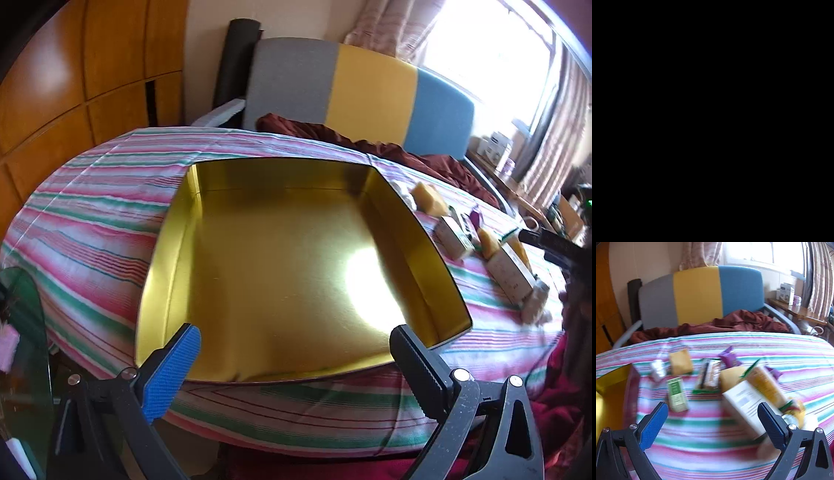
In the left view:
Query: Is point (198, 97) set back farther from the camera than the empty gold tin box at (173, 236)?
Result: Yes
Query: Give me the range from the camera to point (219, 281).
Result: 21.7 cm
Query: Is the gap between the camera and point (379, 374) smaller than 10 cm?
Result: No
